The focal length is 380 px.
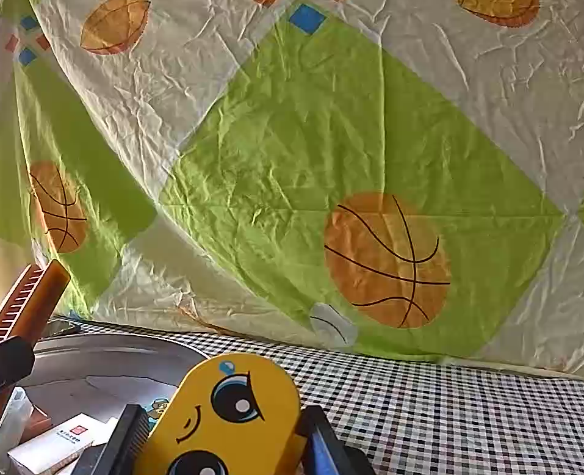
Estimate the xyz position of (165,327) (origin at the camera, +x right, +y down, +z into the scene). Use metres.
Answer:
(-0.189, 0.132, 0.526)

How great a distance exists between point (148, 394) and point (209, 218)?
0.243m

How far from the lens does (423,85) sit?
0.401 meters

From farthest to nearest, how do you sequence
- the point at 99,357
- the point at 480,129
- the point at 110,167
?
1. the point at 110,167
2. the point at 480,129
3. the point at 99,357

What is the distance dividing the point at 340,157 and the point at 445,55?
192 millimetres

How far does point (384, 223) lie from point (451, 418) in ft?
0.727

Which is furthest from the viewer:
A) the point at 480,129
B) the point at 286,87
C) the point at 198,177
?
the point at 198,177

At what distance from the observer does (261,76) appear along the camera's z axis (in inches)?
17.44

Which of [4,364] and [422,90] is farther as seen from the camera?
[422,90]

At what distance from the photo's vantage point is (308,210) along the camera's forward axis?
1.458 ft

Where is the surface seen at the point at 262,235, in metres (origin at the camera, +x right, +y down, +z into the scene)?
(-0.036, -0.003, 0.463)

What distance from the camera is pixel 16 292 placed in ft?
0.486

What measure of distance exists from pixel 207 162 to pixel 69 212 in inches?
10.31

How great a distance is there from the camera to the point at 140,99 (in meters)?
0.482

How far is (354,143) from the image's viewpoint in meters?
0.425

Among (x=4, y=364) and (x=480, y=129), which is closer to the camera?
(x=4, y=364)

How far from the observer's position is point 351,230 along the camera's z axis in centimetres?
43.5

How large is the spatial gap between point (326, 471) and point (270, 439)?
18mm

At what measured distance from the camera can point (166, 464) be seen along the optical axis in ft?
0.267

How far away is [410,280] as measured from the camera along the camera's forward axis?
422 mm

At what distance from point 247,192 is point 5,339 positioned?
0.362 meters

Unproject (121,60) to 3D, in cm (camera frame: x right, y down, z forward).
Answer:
(-23.8, -28.3, 48.4)

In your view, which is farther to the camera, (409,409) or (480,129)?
(480,129)
